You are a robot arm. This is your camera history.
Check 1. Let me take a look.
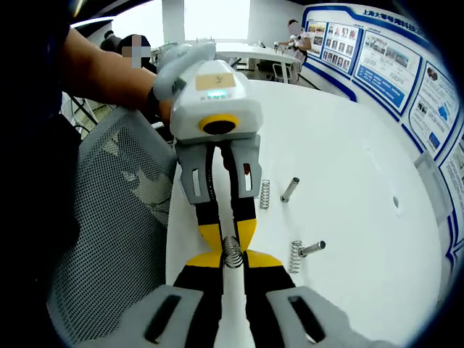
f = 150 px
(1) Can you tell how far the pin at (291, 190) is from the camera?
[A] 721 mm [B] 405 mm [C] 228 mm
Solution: [C]
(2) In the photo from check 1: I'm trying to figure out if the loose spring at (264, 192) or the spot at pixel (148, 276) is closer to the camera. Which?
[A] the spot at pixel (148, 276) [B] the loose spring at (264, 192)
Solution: [A]
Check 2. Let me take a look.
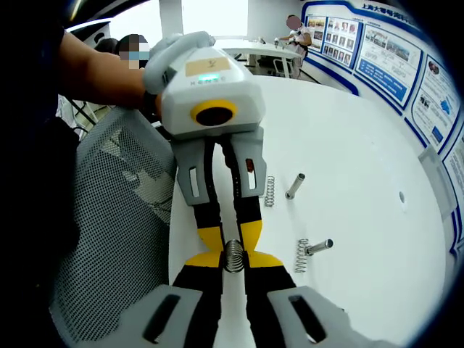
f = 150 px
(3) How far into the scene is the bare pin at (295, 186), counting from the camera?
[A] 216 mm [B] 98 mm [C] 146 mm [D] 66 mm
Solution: [A]
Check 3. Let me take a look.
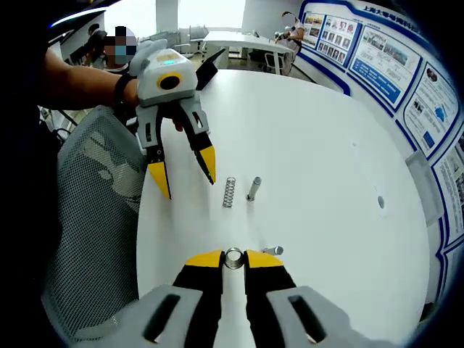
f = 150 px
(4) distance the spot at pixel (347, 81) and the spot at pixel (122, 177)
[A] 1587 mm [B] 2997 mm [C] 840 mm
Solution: [B]
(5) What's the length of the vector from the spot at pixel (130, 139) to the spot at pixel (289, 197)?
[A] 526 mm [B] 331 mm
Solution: [B]
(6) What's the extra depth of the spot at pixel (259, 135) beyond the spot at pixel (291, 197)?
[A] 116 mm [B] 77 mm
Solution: [B]
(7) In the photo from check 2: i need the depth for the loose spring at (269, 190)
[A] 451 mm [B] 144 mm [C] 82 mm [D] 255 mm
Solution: [D]
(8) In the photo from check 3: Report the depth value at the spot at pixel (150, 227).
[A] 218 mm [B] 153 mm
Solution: [A]
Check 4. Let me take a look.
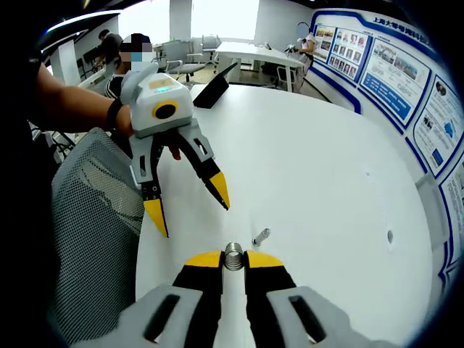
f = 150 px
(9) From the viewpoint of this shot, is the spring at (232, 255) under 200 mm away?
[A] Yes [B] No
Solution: [A]
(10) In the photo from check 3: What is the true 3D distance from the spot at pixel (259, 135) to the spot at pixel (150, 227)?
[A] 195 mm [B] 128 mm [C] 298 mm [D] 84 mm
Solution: [C]
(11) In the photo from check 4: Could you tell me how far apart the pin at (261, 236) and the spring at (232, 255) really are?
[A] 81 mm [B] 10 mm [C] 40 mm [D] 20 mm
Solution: [A]
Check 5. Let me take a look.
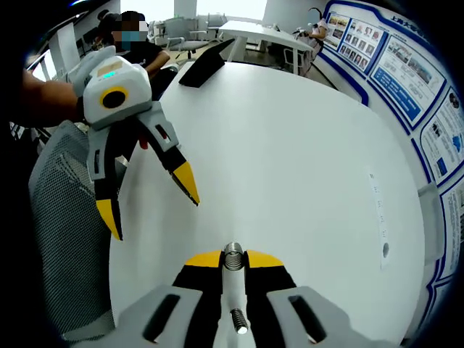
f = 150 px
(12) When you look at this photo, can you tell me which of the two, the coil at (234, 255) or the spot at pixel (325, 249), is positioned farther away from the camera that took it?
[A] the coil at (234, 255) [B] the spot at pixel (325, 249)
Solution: [B]
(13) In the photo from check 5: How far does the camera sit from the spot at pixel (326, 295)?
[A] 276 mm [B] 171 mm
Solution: [B]
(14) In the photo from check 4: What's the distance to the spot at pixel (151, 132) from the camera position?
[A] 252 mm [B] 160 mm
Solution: [B]
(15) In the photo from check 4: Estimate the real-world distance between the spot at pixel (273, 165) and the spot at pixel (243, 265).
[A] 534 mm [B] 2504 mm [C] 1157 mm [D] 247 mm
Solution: [D]
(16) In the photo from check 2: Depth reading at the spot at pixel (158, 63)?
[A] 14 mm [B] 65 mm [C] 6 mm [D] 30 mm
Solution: [B]
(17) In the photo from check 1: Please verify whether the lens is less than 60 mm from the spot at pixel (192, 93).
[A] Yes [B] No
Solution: [B]
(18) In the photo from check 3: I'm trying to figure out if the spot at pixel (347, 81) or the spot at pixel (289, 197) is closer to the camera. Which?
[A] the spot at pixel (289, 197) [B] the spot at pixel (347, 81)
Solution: [A]
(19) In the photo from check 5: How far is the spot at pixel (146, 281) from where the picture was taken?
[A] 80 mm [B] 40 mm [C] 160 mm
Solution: [C]
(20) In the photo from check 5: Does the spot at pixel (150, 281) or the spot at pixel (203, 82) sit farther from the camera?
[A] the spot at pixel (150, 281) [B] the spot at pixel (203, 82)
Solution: [B]
